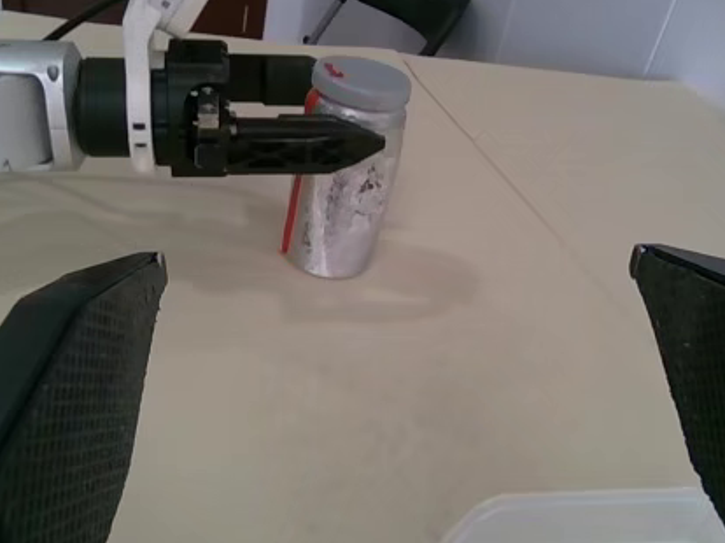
At what distance from the camera does pixel (211, 142) appear (metres)?
Answer: 0.295 m
At what distance from the camera does pixel (492, 423) appear (metres)?
Answer: 0.323 m
At what distance from the camera does pixel (377, 515) appear (metres)?
Answer: 0.272 m
At what distance from the camera does pixel (37, 169) appear (metres)?
Answer: 0.305 m
At what distance from the camera does pixel (235, 260) appear (metres)?
Answer: 0.383 m
At what distance from the camera does pixel (81, 233) appear (metres)?
Answer: 0.371 m
how far is pixel (492, 423) from pixel (377, 515) in real life
Measure in metres.
Answer: 0.079 m
